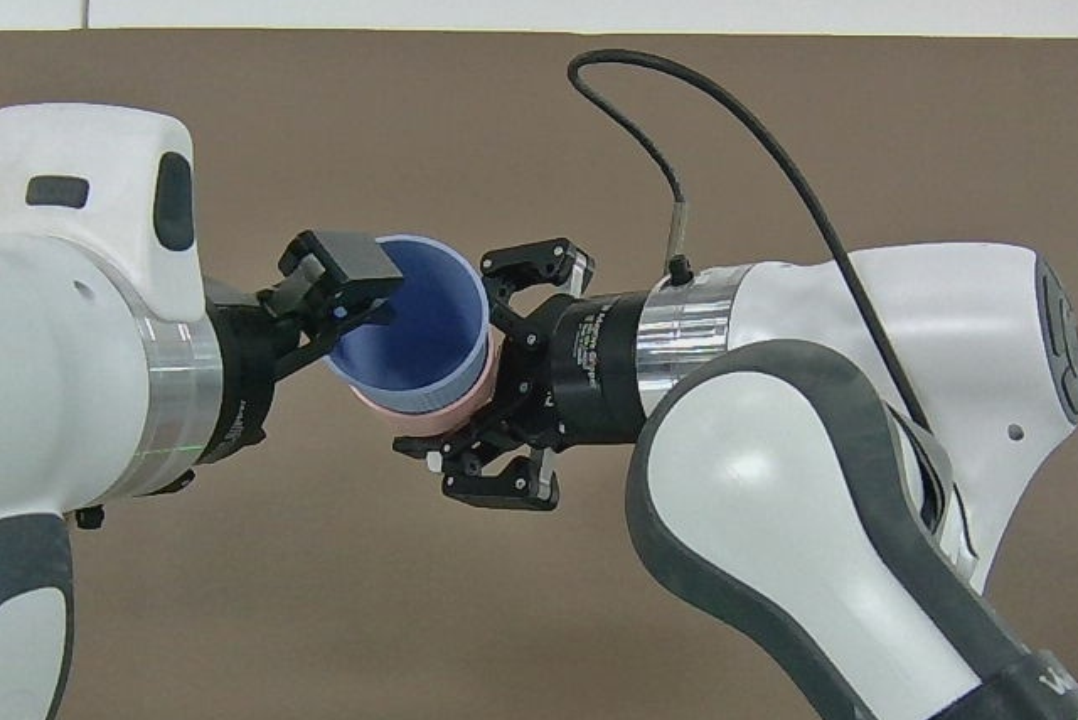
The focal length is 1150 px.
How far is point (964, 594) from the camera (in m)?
0.348
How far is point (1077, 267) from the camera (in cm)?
88.1
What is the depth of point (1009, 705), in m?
0.332
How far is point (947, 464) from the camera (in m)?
0.454
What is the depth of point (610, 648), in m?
0.848
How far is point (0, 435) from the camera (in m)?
0.295
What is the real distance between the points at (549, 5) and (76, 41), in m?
0.369
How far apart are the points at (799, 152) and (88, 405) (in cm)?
68.2
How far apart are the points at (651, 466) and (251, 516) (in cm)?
52.8
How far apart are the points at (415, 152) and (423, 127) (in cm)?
2.1
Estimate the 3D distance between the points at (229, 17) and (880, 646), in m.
0.783
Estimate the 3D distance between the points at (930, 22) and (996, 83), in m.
0.071
